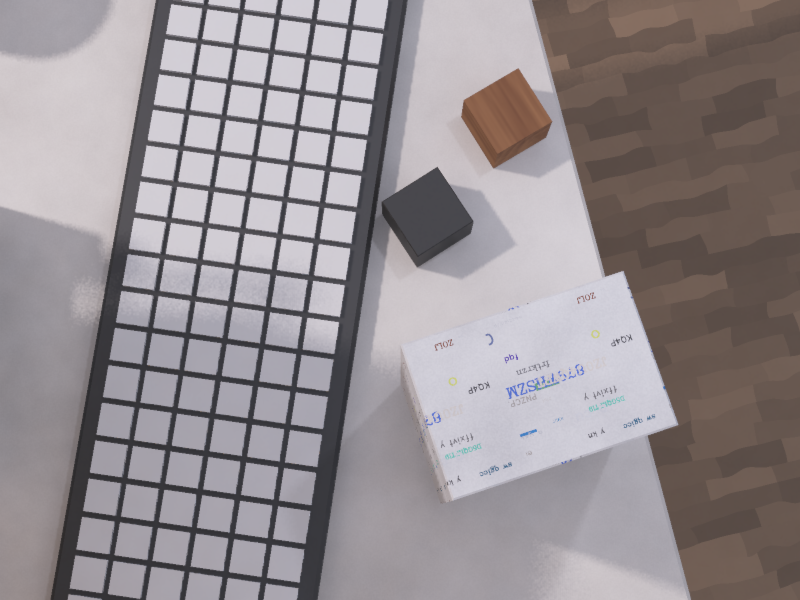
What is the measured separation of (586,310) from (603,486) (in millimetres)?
193

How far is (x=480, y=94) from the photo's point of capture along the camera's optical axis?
748 millimetres

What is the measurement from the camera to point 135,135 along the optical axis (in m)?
0.764

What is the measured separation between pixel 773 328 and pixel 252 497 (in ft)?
2.913

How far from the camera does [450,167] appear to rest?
0.775 metres

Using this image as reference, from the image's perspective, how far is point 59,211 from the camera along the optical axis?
77.2cm

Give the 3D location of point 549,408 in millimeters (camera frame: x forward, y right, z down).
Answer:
(578, 58, 42)

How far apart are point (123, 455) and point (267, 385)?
0.259ft

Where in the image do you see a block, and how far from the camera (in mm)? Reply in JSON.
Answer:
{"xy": [506, 118], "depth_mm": 746}

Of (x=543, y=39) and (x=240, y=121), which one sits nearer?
(x=240, y=121)

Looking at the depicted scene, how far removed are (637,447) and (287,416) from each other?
17.8 cm

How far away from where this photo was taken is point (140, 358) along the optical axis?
0.744 m

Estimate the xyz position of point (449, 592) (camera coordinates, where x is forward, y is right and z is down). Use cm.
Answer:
(74.4, 2.5, 14.7)

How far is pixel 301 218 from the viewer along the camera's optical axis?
0.754 metres

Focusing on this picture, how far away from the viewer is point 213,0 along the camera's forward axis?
77.1cm

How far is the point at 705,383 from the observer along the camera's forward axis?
149.1cm

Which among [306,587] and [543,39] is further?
[543,39]
